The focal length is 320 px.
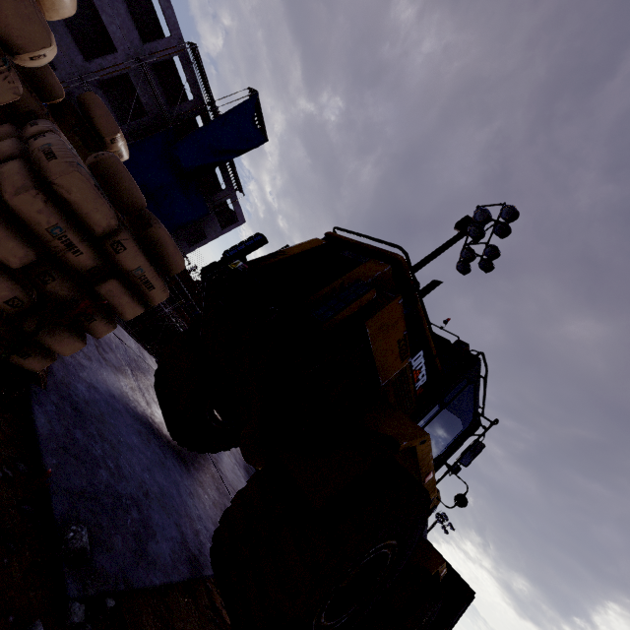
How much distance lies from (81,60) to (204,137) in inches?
333

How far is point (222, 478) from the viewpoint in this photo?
5504 mm

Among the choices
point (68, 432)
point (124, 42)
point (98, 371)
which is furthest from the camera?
point (124, 42)

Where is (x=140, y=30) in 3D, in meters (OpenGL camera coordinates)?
(-13.52, 22.05, -24.38)

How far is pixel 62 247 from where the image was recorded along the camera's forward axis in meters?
1.69

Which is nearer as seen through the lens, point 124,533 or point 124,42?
point 124,533

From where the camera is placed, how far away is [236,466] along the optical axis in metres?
7.55

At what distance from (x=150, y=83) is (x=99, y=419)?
28.7 m

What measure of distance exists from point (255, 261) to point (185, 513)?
272 cm

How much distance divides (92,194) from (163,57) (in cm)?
2990

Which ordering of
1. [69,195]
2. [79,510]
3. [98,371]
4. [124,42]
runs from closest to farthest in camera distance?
[69,195] < [79,510] < [98,371] < [124,42]

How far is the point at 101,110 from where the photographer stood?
103 inches

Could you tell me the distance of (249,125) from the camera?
27.9 metres

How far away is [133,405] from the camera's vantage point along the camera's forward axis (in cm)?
379

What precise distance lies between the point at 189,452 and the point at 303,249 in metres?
3.45

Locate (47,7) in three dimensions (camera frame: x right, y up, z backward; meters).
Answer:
(-1.15, 1.32, -1.35)

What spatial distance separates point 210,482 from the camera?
183 inches

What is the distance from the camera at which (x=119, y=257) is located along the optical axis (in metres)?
1.92

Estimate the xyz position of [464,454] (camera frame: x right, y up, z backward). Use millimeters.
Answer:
(2487, -2323, -5254)

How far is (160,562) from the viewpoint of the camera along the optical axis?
2258mm

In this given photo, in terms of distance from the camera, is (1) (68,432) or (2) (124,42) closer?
(1) (68,432)

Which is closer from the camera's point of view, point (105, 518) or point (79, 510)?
point (79, 510)

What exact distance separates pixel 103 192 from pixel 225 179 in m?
33.3
